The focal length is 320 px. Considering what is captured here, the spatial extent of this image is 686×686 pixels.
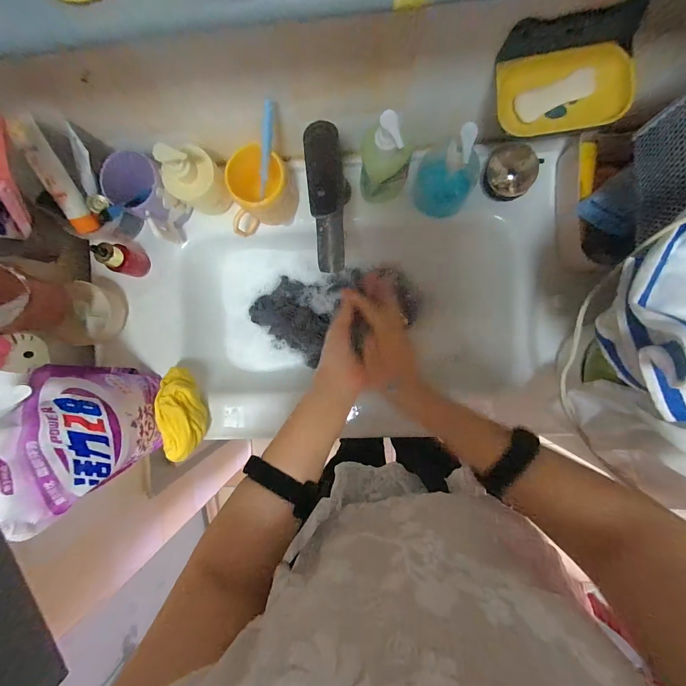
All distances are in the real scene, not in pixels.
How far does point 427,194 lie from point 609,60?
241 mm

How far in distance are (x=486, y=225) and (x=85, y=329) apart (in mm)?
733

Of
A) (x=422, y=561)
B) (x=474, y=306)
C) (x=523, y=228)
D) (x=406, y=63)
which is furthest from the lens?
(x=474, y=306)

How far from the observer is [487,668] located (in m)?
0.17

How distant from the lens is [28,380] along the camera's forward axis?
401mm

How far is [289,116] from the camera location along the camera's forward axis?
0.43 meters

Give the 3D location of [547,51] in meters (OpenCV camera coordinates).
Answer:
(0.224, -0.319, 0.353)

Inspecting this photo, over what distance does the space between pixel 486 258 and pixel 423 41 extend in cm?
33.0

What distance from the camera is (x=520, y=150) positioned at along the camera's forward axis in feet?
1.59

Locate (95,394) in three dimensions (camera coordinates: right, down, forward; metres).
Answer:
(-0.349, 0.073, 0.454)

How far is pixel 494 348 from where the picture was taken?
59.8cm

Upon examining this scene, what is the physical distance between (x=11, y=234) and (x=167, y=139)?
0.29 m

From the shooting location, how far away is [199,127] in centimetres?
59.2

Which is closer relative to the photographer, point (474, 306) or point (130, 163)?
point (130, 163)

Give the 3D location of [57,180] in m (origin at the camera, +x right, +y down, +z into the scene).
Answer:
(-0.414, -0.236, 0.468)

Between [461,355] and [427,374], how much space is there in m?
0.08

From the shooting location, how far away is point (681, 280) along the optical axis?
0.836ft

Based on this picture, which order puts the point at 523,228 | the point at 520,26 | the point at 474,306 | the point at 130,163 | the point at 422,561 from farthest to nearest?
1. the point at 474,306
2. the point at 523,228
3. the point at 130,163
4. the point at 520,26
5. the point at 422,561

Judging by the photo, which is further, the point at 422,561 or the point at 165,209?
the point at 165,209

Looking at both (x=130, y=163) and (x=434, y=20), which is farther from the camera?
(x=130, y=163)

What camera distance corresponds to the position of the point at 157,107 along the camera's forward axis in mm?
531

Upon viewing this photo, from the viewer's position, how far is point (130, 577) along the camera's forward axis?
72.3 cm

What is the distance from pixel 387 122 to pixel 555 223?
0.34 m
